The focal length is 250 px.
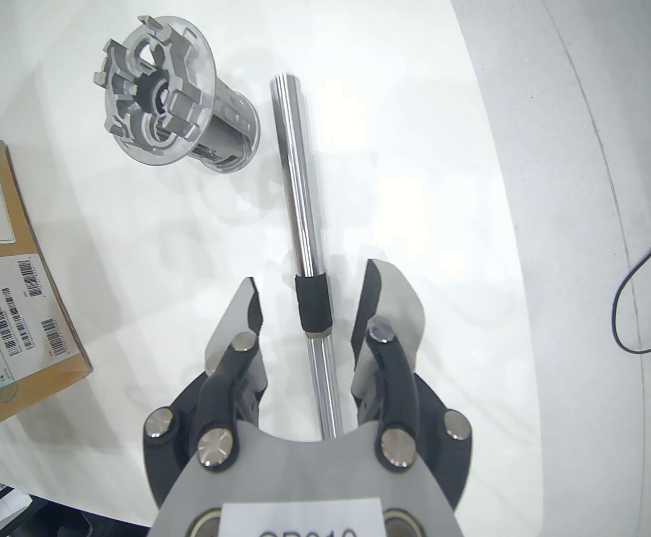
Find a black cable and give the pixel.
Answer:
(614, 317)

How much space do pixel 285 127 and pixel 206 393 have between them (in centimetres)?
12.4

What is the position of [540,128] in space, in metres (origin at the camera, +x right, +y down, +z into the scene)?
(0.522, -0.336, 0.507)

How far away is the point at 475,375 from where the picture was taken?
0.474ft

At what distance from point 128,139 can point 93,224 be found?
0.14m

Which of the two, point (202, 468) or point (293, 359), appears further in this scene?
point (293, 359)

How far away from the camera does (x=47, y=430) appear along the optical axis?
0.942ft

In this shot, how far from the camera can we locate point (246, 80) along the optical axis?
0.467 feet

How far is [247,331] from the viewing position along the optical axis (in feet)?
0.29

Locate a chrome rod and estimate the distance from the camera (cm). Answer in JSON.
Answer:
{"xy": [300, 192], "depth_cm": 13.2}

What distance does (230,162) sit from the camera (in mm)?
148

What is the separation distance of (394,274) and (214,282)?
0.13 m

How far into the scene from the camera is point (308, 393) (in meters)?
0.18

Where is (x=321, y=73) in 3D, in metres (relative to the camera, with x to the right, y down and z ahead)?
(0.005, -0.113, 0.131)

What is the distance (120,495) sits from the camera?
0.28 meters

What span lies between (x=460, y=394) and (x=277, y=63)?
0.746 feet

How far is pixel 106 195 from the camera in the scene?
0.613 feet

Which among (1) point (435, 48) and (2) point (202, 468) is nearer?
(2) point (202, 468)

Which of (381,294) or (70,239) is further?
(70,239)
